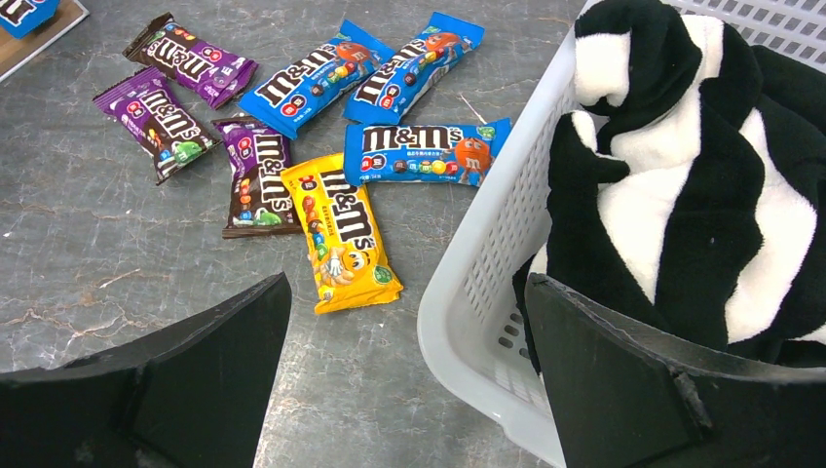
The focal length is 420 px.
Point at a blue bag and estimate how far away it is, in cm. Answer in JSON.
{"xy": [308, 85], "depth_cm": 35.6}
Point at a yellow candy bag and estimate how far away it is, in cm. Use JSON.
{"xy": [356, 282], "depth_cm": 29.6}
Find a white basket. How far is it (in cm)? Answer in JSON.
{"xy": [514, 214], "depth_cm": 25.8}
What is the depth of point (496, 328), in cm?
29.2
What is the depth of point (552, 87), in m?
0.248
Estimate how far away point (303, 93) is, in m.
0.354
